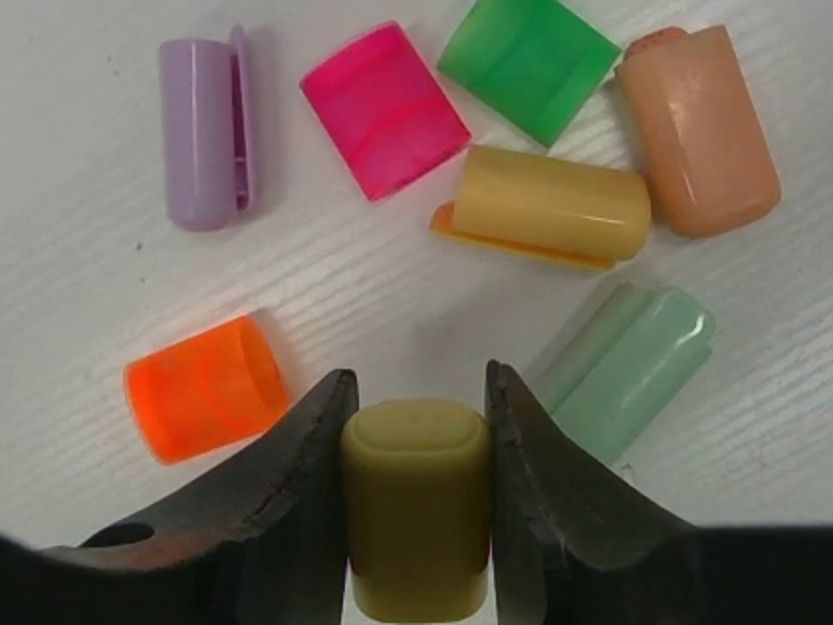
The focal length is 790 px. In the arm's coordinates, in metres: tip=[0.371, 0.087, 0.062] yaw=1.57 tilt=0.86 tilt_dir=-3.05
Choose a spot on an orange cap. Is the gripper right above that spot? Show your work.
Orange cap: pixel (205, 393)
Where the gripper would land: (422, 386)
Error right in the picture ≈ -0.052 m
Error up in the picture ≈ -0.005 m
Picture right, in the arm's axes = (cos(yaw), sin(yaw)) = (cos(1.57), sin(1.57)) = (0.001, 1.000)
Picture up, in the arm's axes = (-sin(yaw), cos(yaw)) = (-1.000, 0.001)
Move = error right · picture right + error up · picture up = -0.052 · (0.001, 1.000) + (-0.005) · (-1.000, 0.001) = (0.005, -0.052) m
Goal = tip + move = (0.371, 0.087) + (0.005, -0.052) = (0.376, 0.035) m
Length of the move = √(0.005² + (-0.052)²) = 0.052 m
Lined up (within 0.02 m)? 0.052 ≥ 0.02, so no
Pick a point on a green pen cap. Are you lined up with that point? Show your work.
Green pen cap: pixel (522, 52)
Where the gripper would land: (422, 386)
Error right in the picture ≈ 0.020 m
Error up in the picture ≈ 0.066 m
Picture right, in the arm's axes = (cos(yaw), sin(yaw)) = (cos(1.57), sin(1.57)) = (0.001, 1.000)
Picture up, in the arm's axes = (-sin(yaw), cos(yaw)) = (-1.000, 0.001)
Move = error right · picture right + error up · picture up = 0.020 · (0.001, 1.000) + 0.066 · (-1.000, 0.001) = (-0.066, 0.020) m
Goal = tip + move = (0.371, 0.087) + (-0.066, 0.020) = (0.305, 0.107) m
Length of the move = √((-0.066)² + 0.020²) = 0.069 m
Lined up (within 0.02 m)? 0.069 ≥ 0.02, so no
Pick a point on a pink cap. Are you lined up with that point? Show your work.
Pink cap: pixel (377, 100)
Where the gripper would land: (422, 386)
Error right in the picture ≈ -0.011 m
Error up in the picture ≈ 0.058 m
Picture right, in the arm's axes = (cos(yaw), sin(yaw)) = (cos(1.57), sin(1.57)) = (0.001, 1.000)
Picture up, in the arm's axes = (-sin(yaw), cos(yaw)) = (-1.000, 0.001)
Move = error right · picture right + error up · picture up = -0.011 · (0.001, 1.000) + 0.058 · (-1.000, 0.001) = (-0.058, -0.011) m
Goal = tip + move = (0.371, 0.087) + (-0.058, -0.011) = (0.313, 0.076) m
Length of the move = √((-0.058)² + (-0.011)²) = 0.059 m
Lined up (within 0.02 m)? 0.059 ≥ 0.02, so no
